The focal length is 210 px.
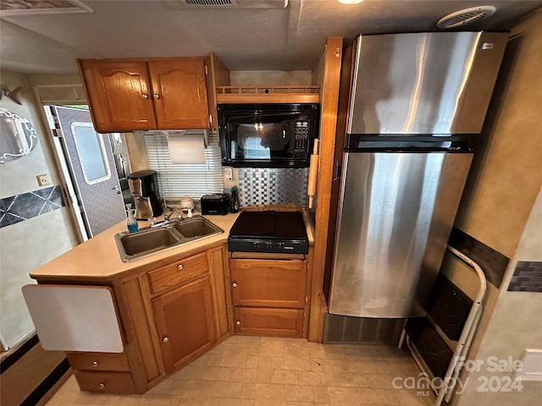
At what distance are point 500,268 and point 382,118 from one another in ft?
2.99

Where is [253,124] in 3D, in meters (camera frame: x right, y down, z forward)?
(-0.12, -0.55, 1.48)

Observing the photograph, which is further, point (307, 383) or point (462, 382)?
point (307, 383)

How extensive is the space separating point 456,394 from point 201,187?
2324 mm

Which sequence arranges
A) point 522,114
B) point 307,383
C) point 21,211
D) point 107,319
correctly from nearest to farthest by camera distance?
point 522,114, point 107,319, point 307,383, point 21,211

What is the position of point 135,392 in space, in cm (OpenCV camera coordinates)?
(-89, 125, 139)

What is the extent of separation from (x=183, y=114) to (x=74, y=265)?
1.17 m

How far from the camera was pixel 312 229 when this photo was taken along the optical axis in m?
1.63

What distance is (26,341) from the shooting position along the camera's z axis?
5.83 ft

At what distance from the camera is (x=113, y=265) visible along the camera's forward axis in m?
1.20

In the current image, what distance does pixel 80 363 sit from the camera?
131 centimetres

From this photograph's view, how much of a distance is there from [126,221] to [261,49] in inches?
65.5

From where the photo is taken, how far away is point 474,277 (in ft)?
3.74

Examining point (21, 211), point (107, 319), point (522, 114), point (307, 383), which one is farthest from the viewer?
point (21, 211)

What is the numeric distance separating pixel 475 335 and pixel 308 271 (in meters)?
0.94

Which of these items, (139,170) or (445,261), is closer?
(445,261)

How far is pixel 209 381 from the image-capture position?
1477mm

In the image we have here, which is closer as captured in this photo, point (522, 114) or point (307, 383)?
point (522, 114)

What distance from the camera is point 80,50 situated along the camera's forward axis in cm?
135

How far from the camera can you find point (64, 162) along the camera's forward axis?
2039 millimetres

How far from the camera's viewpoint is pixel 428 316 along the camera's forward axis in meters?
1.44

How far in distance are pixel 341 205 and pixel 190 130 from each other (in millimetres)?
1382

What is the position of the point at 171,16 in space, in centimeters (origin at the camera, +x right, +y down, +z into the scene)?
(-46, -87, 98)
